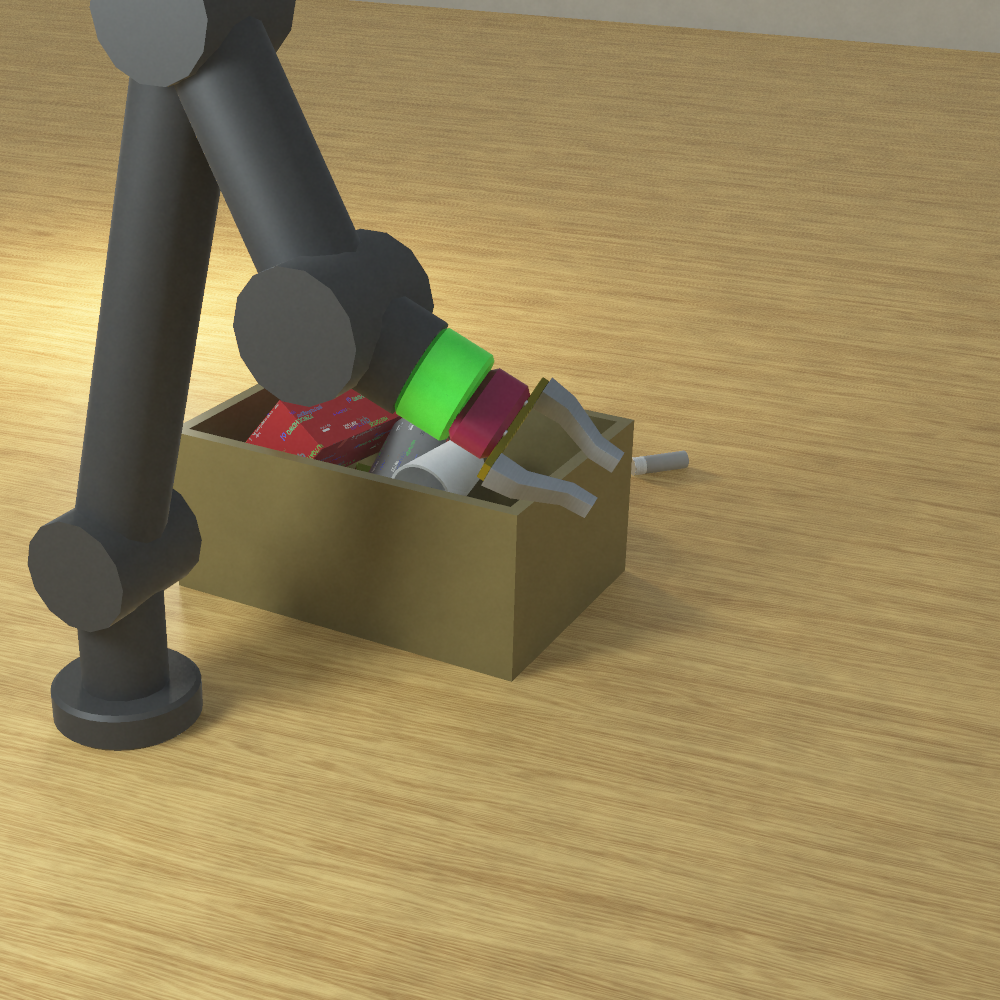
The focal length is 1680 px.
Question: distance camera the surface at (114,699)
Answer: around 1.44m

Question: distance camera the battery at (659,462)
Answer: around 1.99m

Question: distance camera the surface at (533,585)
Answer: around 1.55m

